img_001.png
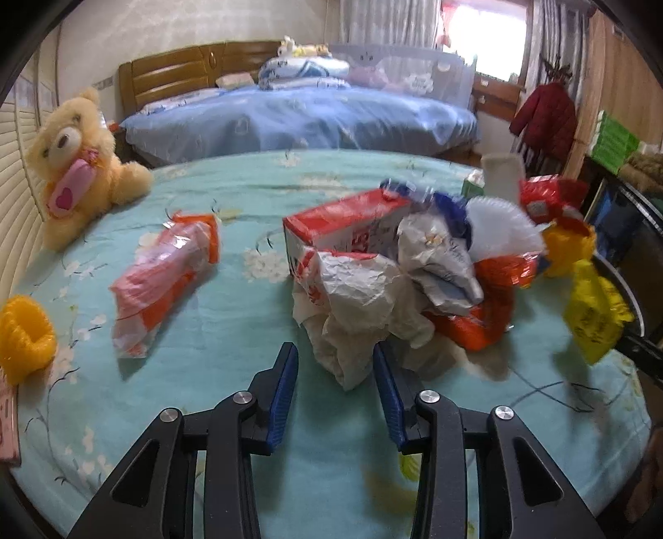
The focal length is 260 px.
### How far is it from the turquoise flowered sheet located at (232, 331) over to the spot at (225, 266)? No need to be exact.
5 centimetres.

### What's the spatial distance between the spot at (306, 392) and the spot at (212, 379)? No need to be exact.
4 centimetres.

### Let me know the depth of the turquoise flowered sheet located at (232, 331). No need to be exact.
12 centimetres.

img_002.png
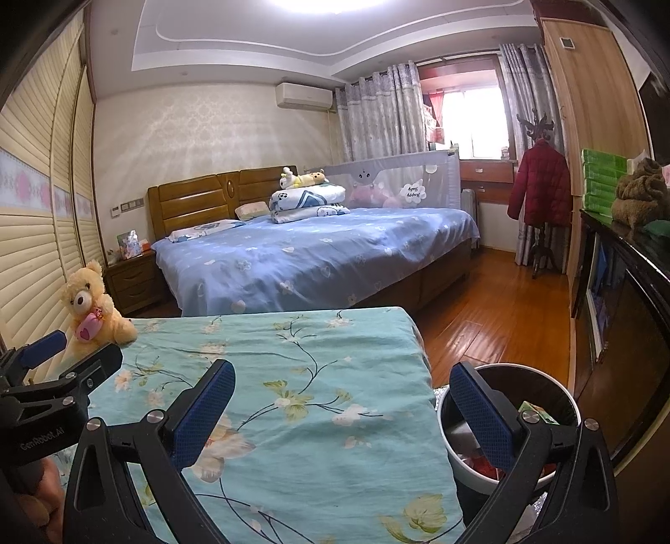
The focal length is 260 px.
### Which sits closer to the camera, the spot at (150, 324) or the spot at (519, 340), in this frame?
The spot at (150, 324).

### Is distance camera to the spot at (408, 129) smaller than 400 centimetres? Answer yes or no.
Yes.

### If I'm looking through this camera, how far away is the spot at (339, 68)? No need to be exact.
224 centimetres.

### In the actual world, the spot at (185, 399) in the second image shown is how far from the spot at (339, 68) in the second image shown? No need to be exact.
343 centimetres.

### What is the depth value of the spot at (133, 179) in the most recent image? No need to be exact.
163 centimetres.

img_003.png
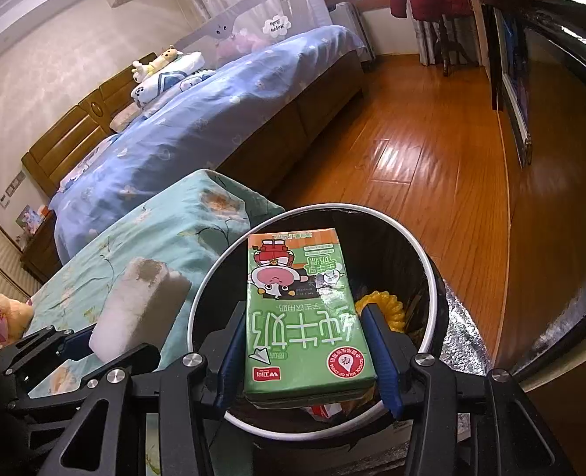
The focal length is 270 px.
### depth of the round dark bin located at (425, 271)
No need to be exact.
17 centimetres.

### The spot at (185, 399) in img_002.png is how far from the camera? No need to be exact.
7 centimetres.

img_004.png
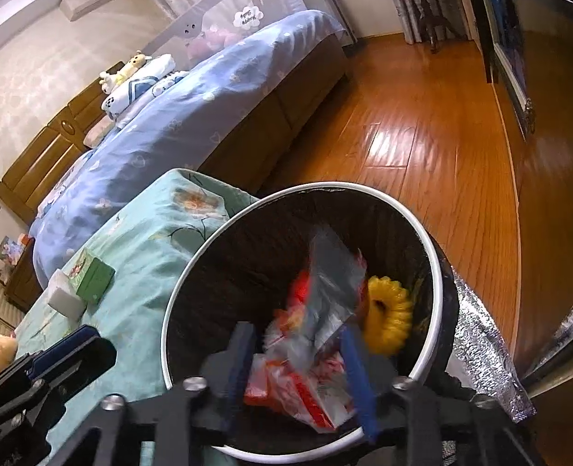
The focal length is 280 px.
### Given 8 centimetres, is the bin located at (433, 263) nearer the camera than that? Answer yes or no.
No.

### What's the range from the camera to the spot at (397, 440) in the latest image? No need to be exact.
6 centimetres.

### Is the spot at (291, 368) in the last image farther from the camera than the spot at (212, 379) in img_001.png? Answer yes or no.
Yes.

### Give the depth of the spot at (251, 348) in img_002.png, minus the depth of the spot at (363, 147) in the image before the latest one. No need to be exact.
-73 centimetres.

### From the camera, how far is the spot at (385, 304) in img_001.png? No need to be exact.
10 centimetres.

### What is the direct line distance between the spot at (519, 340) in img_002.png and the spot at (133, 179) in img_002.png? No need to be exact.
310 centimetres.

